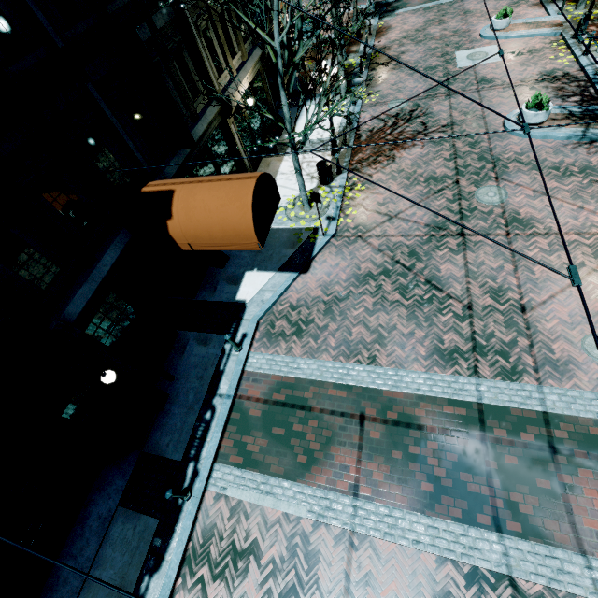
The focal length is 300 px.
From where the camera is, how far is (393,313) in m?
9.03

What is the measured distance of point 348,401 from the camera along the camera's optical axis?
7910mm

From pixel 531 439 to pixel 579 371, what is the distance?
7.00 ft

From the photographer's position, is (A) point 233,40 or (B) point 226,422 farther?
(A) point 233,40

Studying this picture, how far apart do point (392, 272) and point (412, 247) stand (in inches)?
49.7

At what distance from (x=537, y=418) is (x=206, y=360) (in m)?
8.81

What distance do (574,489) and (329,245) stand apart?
8945 mm

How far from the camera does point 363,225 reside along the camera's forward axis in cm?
1135

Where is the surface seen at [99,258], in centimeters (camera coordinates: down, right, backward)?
(-100, -492, -738)

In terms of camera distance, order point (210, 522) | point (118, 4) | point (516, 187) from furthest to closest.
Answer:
point (516, 187) > point (118, 4) > point (210, 522)

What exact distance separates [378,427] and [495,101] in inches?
613

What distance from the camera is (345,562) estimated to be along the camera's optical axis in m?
6.16

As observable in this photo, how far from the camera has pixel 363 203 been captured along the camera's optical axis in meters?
12.0

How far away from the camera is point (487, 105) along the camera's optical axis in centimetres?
1378

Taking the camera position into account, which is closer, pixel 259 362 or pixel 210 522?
pixel 210 522

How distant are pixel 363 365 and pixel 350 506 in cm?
330

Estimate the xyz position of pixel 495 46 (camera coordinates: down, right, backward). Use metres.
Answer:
(-14.03, 10.92, -16.59)

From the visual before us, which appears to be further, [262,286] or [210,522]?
[262,286]

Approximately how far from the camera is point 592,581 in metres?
5.27

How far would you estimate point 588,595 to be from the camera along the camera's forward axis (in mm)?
5195

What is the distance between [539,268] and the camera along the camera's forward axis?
345 inches

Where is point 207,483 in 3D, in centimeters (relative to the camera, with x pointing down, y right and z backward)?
(468, -231, -759)

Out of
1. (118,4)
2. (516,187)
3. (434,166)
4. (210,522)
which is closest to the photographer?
(210,522)
